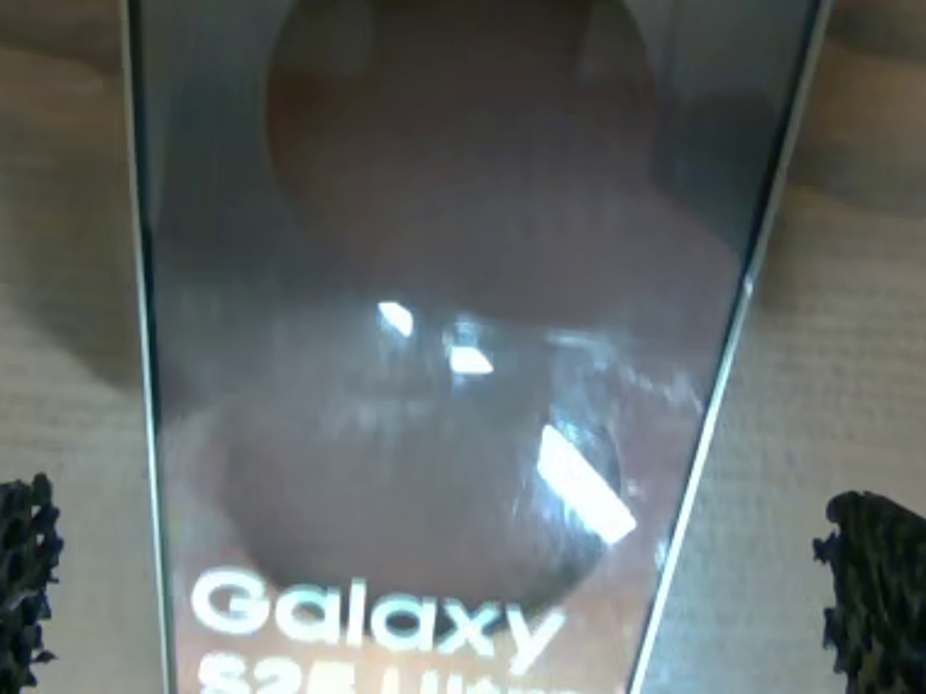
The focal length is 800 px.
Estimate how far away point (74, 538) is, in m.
0.127
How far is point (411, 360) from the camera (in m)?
0.104
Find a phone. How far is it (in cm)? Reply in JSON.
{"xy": [472, 10], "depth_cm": 8.6}
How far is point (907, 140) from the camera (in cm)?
10.4
